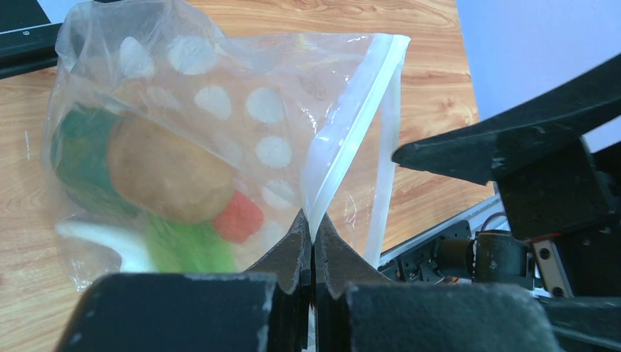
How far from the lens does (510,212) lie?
18.0 cm

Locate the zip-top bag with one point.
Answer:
(344, 95)

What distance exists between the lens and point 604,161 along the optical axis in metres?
0.153

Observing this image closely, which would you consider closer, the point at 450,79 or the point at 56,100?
the point at 56,100

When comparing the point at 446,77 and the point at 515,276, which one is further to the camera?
the point at 446,77

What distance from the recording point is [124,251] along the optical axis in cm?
27.0

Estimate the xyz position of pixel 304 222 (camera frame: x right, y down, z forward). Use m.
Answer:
(-0.005, 0.017, 0.122)

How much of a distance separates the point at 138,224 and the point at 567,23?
2.458ft

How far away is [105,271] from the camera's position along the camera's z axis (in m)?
0.266

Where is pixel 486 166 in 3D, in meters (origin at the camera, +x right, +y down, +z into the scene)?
(0.094, -0.007, 0.173)

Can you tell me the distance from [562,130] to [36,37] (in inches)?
13.37

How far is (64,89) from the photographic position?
24.6cm

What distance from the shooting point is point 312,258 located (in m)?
0.093

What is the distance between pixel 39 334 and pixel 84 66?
208mm

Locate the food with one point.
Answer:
(168, 172)

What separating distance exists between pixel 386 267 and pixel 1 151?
17.19 inches

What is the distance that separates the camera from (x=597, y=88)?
0.439ft

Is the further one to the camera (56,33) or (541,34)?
(541,34)

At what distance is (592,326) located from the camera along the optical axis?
10.4 centimetres
